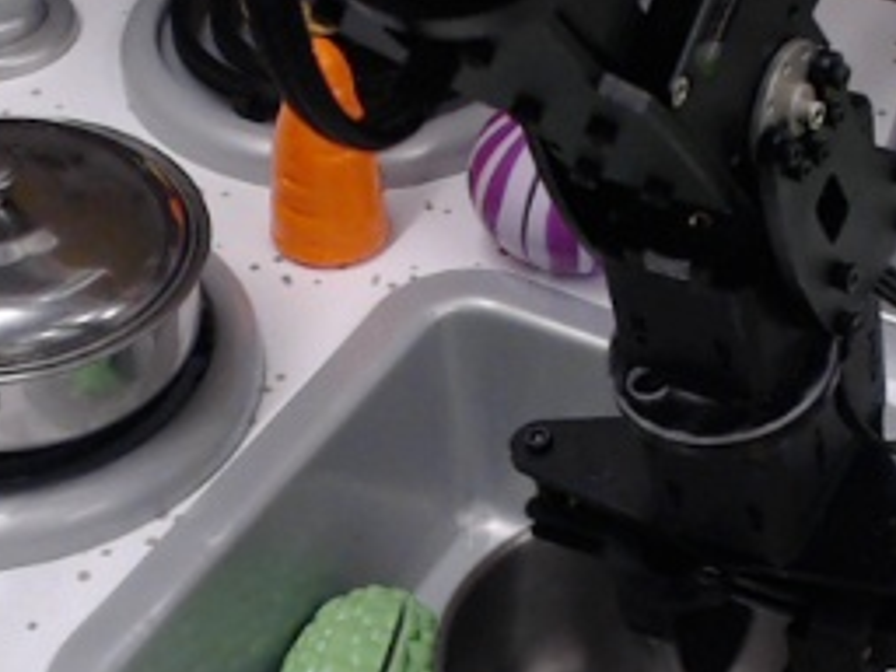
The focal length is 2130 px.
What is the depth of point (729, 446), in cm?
36.0
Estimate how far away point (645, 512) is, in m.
0.408
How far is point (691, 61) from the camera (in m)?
0.291
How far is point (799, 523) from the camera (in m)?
0.393
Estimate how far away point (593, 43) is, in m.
0.279
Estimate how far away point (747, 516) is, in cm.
38.8
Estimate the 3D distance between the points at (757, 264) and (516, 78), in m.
0.058
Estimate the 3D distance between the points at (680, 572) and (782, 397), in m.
0.076
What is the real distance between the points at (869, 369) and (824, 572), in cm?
4.1
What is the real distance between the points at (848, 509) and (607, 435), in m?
0.051
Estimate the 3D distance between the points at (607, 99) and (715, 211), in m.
0.058
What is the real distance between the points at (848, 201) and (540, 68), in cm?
7.2
